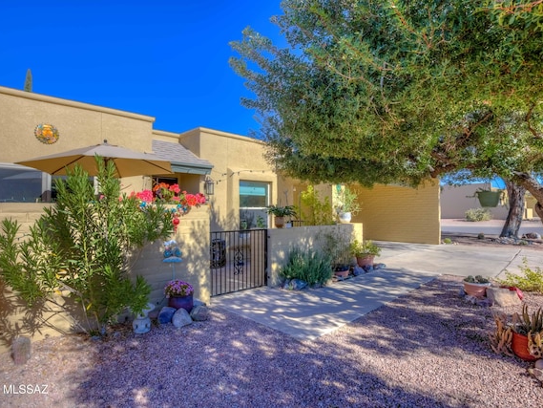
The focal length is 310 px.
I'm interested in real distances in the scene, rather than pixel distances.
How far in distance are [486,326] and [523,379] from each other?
60.6 inches

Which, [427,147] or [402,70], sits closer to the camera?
[402,70]

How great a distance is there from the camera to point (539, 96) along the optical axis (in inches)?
106

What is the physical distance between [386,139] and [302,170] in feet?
11.2

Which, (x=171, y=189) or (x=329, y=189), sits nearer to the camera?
(x=171, y=189)

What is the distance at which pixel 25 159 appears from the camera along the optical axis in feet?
23.4

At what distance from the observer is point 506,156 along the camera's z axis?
455cm

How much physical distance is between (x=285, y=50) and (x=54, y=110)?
20.9 ft

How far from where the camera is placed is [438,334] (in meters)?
4.41

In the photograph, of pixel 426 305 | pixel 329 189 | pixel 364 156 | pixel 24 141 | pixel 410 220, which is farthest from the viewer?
pixel 410 220

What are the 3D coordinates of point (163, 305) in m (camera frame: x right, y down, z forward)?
(-1.80, 1.68, 5.08)

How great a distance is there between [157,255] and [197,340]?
1624 mm

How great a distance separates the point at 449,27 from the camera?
109 inches

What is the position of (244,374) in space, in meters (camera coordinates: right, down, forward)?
(-0.29, 1.86, 3.34)

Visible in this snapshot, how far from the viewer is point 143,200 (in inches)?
184

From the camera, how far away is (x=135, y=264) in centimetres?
476

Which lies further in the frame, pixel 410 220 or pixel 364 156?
pixel 410 220

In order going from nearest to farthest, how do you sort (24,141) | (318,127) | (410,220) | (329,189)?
1. (318,127)
2. (24,141)
3. (329,189)
4. (410,220)

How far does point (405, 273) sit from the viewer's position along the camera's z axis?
8.57 m

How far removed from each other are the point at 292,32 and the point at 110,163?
3014mm

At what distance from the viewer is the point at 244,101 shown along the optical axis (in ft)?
19.4

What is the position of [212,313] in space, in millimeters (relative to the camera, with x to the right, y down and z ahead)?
(-1010, 1872, 5207)

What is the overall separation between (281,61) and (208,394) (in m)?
4.23
